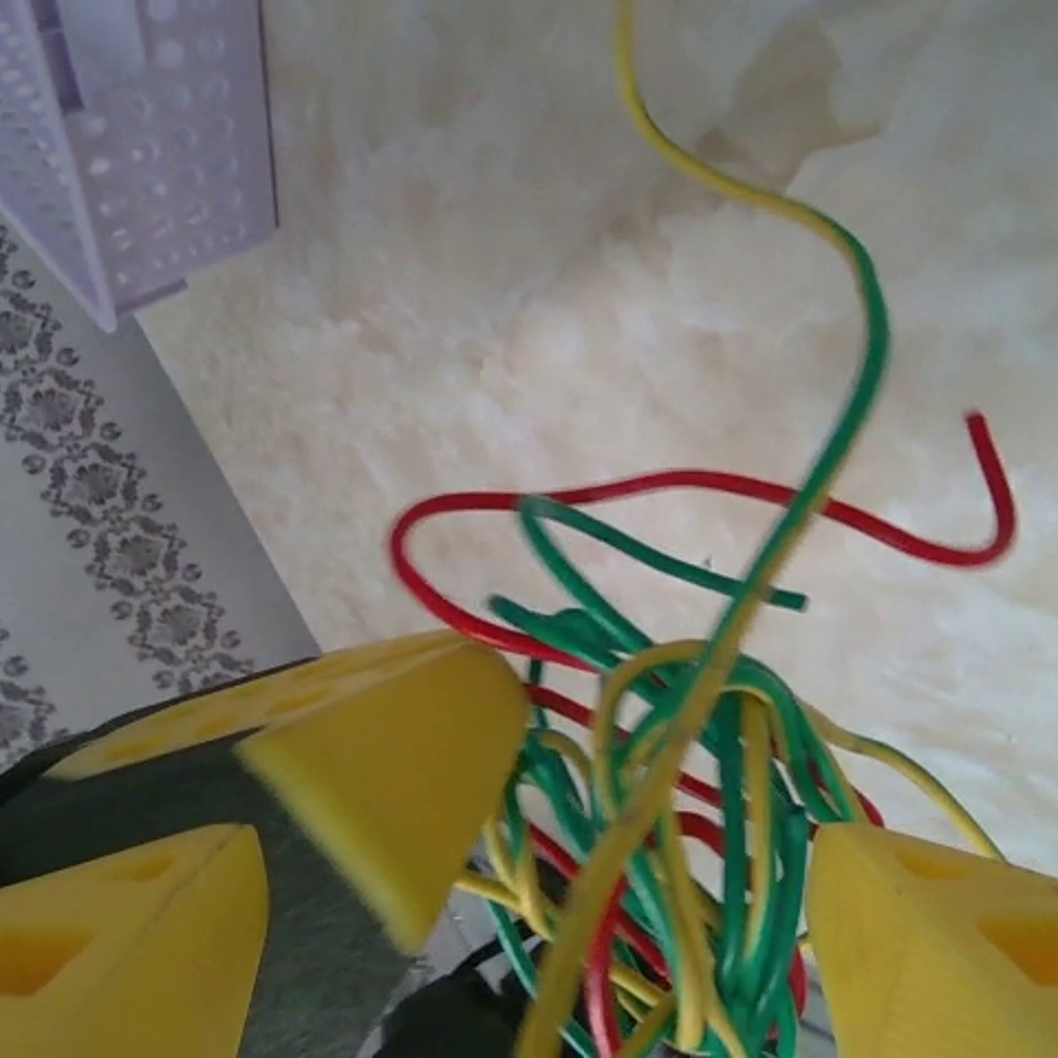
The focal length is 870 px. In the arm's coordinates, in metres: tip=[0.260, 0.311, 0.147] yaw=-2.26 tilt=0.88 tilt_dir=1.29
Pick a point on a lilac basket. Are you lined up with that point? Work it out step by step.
Lilac basket: pixel (106, 120)
Where the gripper would land if it went straight down: (736, 693)
Error right in the picture ≈ -0.275 m
Error up in the picture ≈ -0.003 m
Picture right, in the arm's axes = (cos(yaw), sin(yaw)) = (cos(-2.26), sin(-2.26)) = (-0.636, -0.772)
Picture up, in the arm's axes = (-sin(yaw), cos(yaw)) = (0.772, -0.636)
Move = error right × picture right + error up × picture up = -0.275 × (-0.636, -0.772) + (-0.003) × (0.772, -0.636) = (0.173, 0.214) m
Goal = tip + move = (0.260, 0.311) + (0.173, 0.214) = (0.433, 0.525) m
Distance to move = √(0.173² + 0.214²) = 0.275 m
Lined up (within 0.02 m)? 0.275 ≥ 0.02, so no
